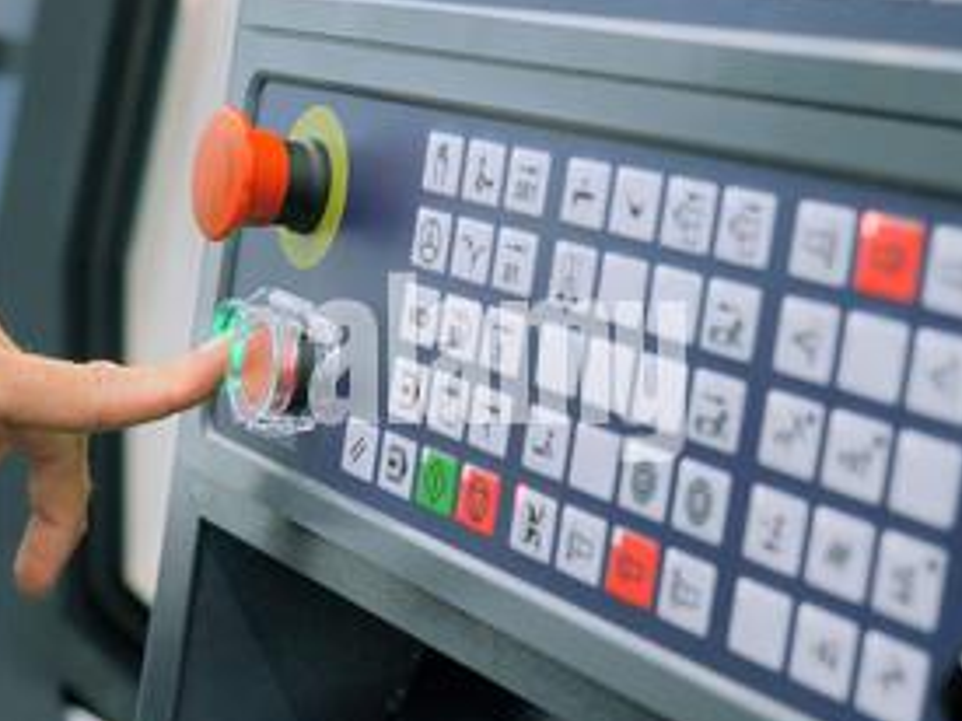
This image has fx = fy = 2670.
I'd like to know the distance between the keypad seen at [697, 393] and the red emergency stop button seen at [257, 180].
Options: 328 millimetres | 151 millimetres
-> 151 millimetres
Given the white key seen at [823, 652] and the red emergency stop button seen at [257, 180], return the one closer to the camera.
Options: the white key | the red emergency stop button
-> the white key
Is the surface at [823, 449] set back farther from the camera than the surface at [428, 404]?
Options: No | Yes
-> No
